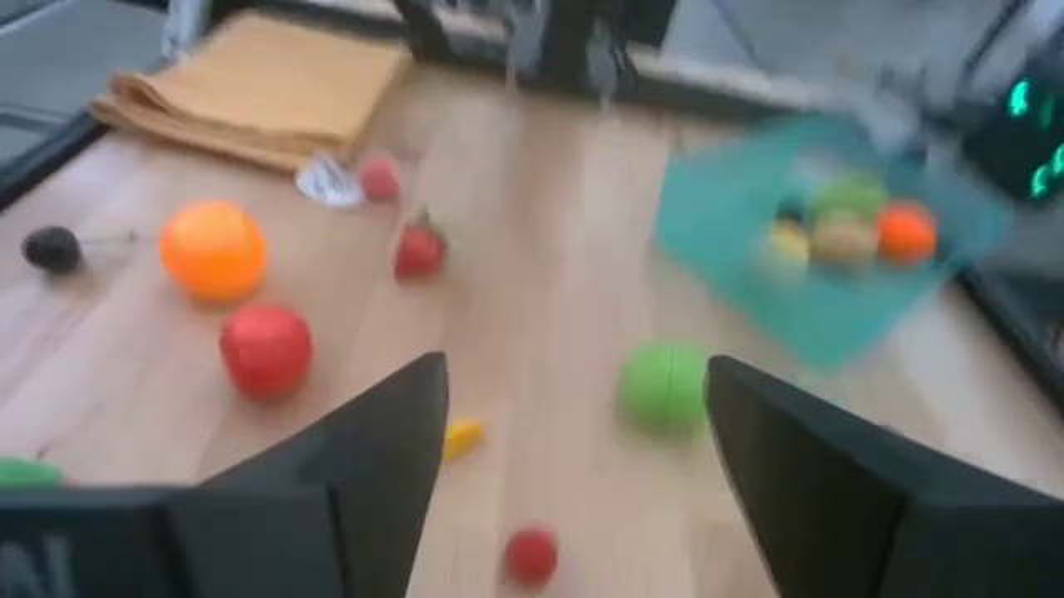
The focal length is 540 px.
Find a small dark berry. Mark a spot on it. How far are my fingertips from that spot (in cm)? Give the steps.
Where the fingertips would meet: pixel (583, 385), depth ~ 10.9 cm
Small dark berry: pixel (50, 246), depth ~ 30.4 cm
Ahead = object depth - fingertip depth = 30.4 - 10.9 = 19.5 cm
Right of the fingertips ~ -28.2 cm
Down from the fingertips ~ -4.5 cm
Total distance = sqrt(ahead**2 + right**2 + down**2) = sqrt(19.5**2 + (-28.2)**2 + (-4.5)**2) = 34.6 cm
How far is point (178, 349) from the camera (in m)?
0.292
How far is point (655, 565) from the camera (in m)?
0.253
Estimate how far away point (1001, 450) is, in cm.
34.6
